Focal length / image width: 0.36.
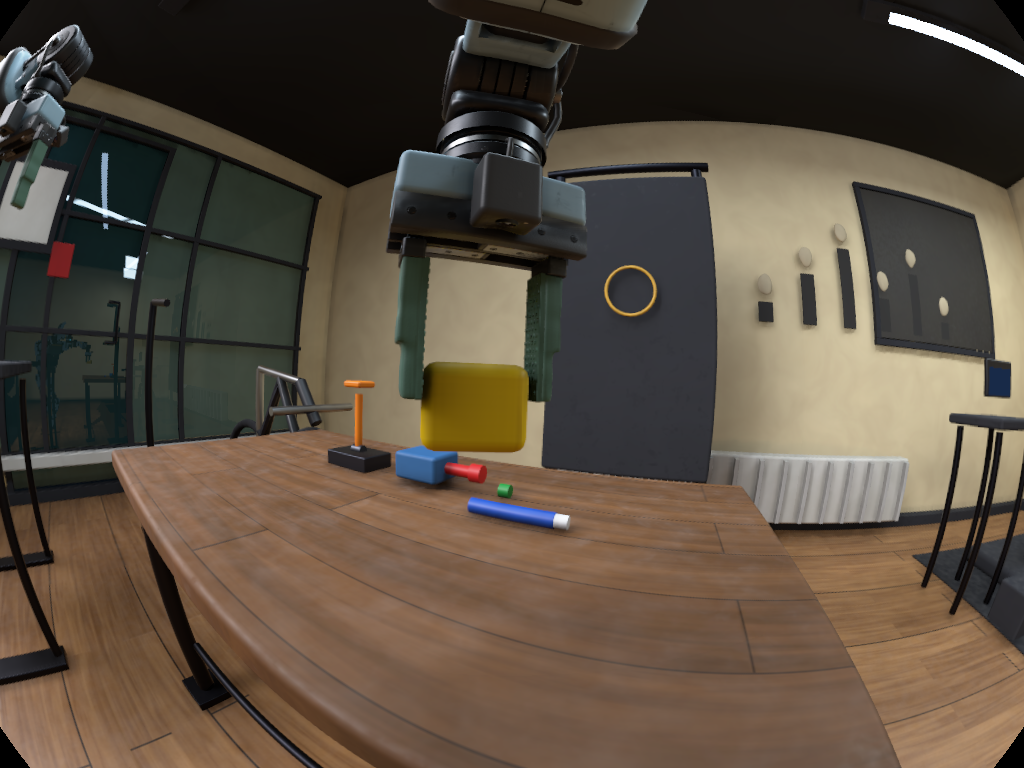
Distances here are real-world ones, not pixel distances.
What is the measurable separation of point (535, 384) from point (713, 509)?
0.556 m

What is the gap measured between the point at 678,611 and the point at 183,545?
22.21 inches

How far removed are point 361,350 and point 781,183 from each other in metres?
4.252

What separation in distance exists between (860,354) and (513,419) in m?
3.137

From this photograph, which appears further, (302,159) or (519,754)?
(302,159)

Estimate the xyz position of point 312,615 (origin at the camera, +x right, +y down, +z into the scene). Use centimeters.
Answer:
(-17.9, 20.8, 25.5)

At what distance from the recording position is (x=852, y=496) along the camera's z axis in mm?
1711

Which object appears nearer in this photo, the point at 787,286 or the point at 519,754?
the point at 519,754

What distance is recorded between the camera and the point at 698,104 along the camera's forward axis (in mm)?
2137

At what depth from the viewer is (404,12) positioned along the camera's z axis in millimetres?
1432

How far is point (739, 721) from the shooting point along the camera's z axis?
0.140 meters

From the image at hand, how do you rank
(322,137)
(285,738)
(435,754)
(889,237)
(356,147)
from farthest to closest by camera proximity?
(356,147), (322,137), (889,237), (285,738), (435,754)

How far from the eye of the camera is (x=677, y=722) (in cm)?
15.4

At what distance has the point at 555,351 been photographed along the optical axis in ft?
0.696

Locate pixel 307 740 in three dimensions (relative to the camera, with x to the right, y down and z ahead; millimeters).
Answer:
(-560, 976, 564)

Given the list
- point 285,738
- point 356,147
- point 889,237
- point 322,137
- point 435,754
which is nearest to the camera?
point 435,754

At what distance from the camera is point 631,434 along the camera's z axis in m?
1.699

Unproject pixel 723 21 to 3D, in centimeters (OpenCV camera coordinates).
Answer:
(131.5, -225.4, 123.2)

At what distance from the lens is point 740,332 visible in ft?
7.618

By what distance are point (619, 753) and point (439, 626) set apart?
188mm

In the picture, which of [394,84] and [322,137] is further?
[322,137]

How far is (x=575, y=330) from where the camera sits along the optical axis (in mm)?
1809

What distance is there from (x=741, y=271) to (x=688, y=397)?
4.732 ft
